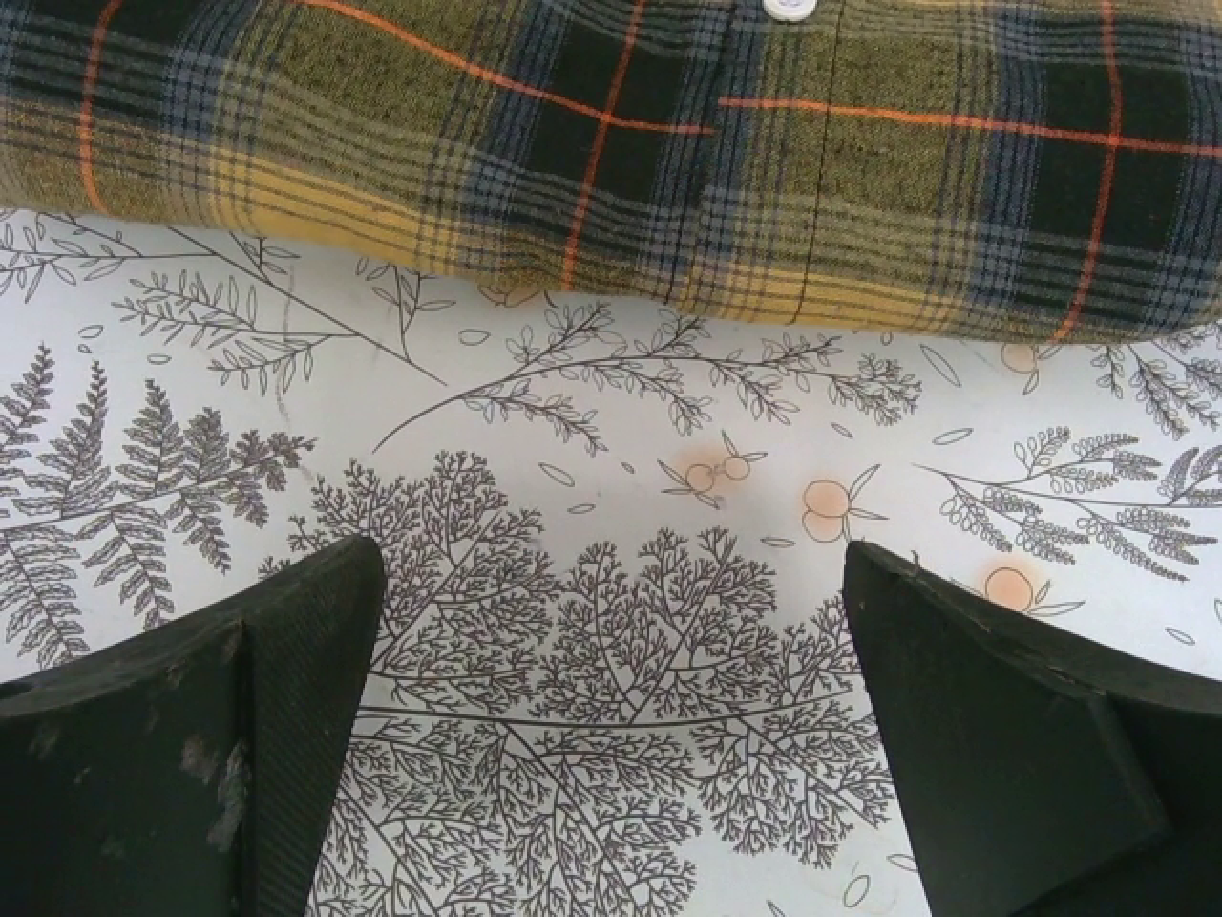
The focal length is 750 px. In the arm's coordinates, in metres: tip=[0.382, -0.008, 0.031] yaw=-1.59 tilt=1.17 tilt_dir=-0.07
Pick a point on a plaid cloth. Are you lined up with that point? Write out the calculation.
Plaid cloth: pixel (940, 167)
Where the gripper would land, going straight down: (601, 569)
Offset right in the image ≈ 0.070 m
Offset up in the image ≈ 0.082 m
Image right, in the arm's axes = (cos(yaw), sin(yaw)) = (cos(-1.59), sin(-1.59)) = (-0.019, -1.000)
Image up, in the arm's axes = (-sin(yaw), cos(yaw)) = (1.000, -0.019)
Move = offset right * image right + offset up * image up = 0.070 * (-0.019, -1.000) + 0.082 * (1.000, -0.019) = (0.081, -0.072) m
Goal = tip + move = (0.382, -0.008) + (0.081, -0.072) = (0.463, -0.080) m
Length of the move = sqrt(0.081^2 + (-0.072)^2) = 0.108 m
Lined up (within 0.02 m)? 0.108 >= 0.02, so no
